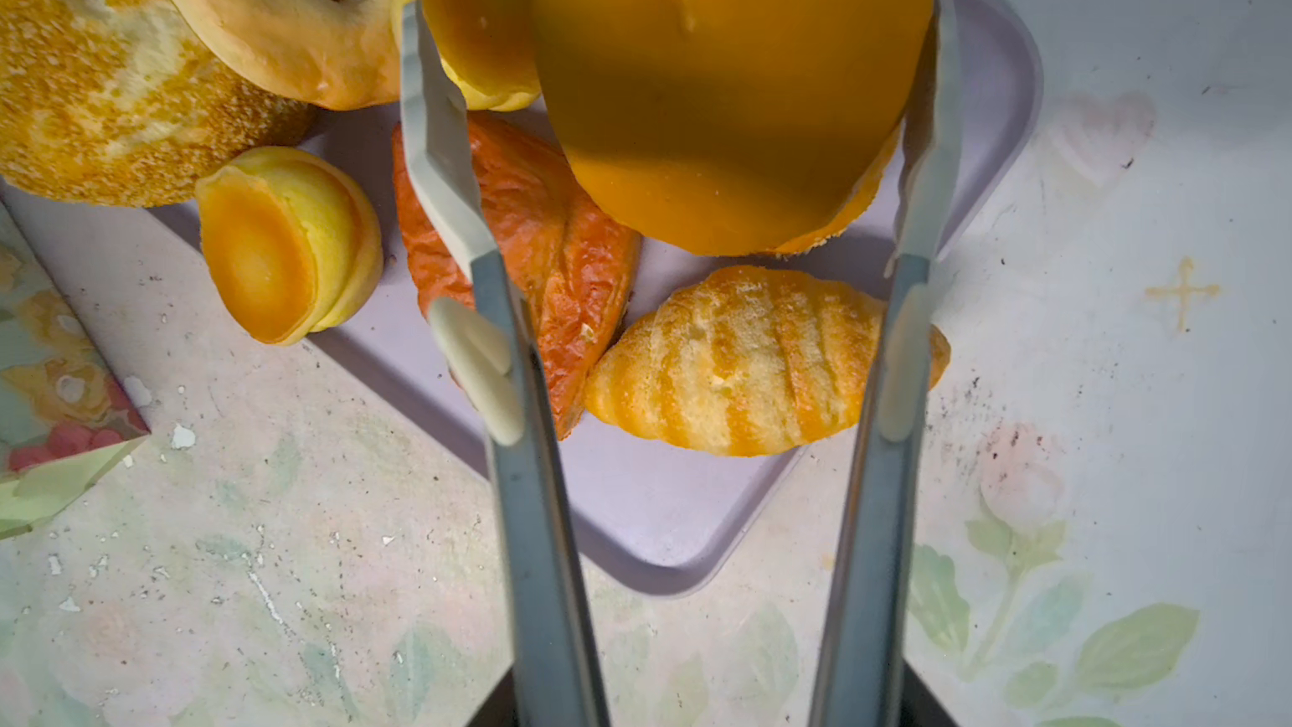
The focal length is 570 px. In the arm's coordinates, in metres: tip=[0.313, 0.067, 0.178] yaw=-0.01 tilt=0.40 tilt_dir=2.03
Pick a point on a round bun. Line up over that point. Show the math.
Round bun: pixel (107, 109)
Where the gripper would land: (753, 461)
Offset right in the picture ≈ -0.229 m
Offset up in the picture ≈ 0.122 m
Picture right, in the arm's axes = (cos(yaw), sin(yaw)) = (cos(-0.01), sin(-0.01)) = (1.000, -0.010)
Picture up, in the arm's axes = (-sin(yaw), cos(yaw)) = (0.010, 1.000)
Move = offset right * picture right + offset up * picture up = -0.229 * (1.000, -0.010) + 0.122 * (0.010, 1.000) = (-0.228, 0.124) m
New position = tip + move = (0.313, 0.067) + (-0.228, 0.124) = (0.085, 0.191) m
Length of the move = sqrt((-0.228)^2 + 0.124^2) = 0.260 m
Already lined up (within 0.02 m)? 0.260 >= 0.02, so no
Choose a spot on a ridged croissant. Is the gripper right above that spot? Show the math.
Ridged croissant: pixel (738, 374)
Where the gripper would land: (753, 461)
Offset right in the picture ≈ -0.004 m
Offset up in the picture ≈ 0.033 m
Picture right, in the arm's axes = (cos(yaw), sin(yaw)) = (cos(-0.01), sin(-0.01)) = (1.000, -0.010)
Picture up, in the arm's axes = (-sin(yaw), cos(yaw)) = (0.010, 1.000)
Move = offset right * picture right + offset up * picture up = -0.004 * (1.000, -0.010) + 0.033 * (0.010, 1.000) = (-0.004, 0.033) m
New position = tip + move = (0.313, 0.067) + (-0.004, 0.033) = (0.309, 0.100) m
Length of the move = sqrt((-0.004)^2 + 0.033^2) = 0.033 m
Lined up (within 0.02 m)? 0.033 >= 0.02, so no
